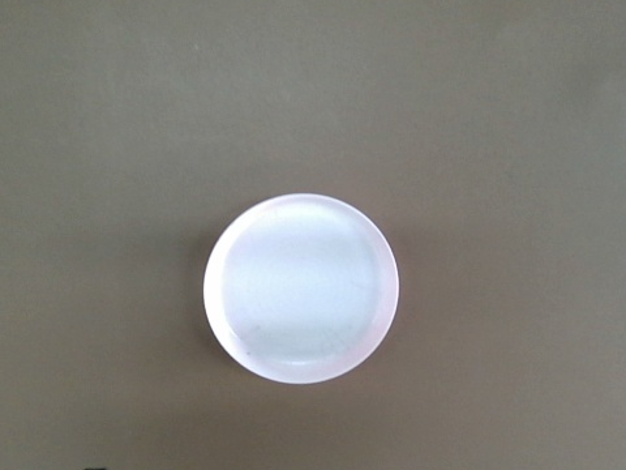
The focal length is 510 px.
For my lab report, what is the width of the plate seen at <301, 278>? Answer: Around 0.185 meters
How far from the camera would you say the plate seen at <301, 278> is? Answer: Around 0.491 meters
